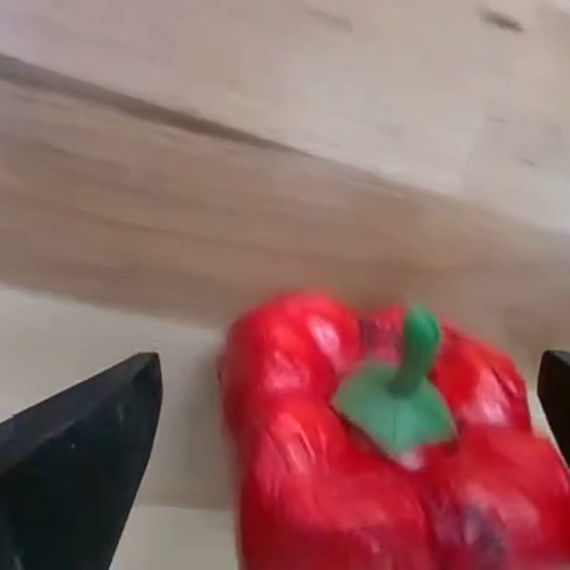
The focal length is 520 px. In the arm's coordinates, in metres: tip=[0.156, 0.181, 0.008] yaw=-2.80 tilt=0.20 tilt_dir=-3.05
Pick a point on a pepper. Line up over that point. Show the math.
Pepper: at (402, 477)
Going straight down, the gripper lands at: (363, 374)
Offset right in the image ≈ 0.002 m
Offset up in the image ≈ -0.009 m
Image right, in the arm's axes = (cos(yaw), sin(yaw)) = (cos(-2.80), sin(-2.80)) = (-0.942, -0.335)
Image up, in the arm's axes = (-sin(yaw), cos(yaw)) = (0.335, -0.942)
Move = offset right · image right + offset up · image up = 0.002 · (-0.942, -0.335) + (-0.009) · (0.335, -0.942) = (-0.005, 0.008) m
Goal = tip + move = (0.156, 0.181) + (-0.005, 0.008) = (0.151, 0.189) m
Distance to move = √((-0.005)² + 0.008²) = 0.009 m
Lined up to begin with (within 0.02 m)? 0.009 < 0.02, so yes
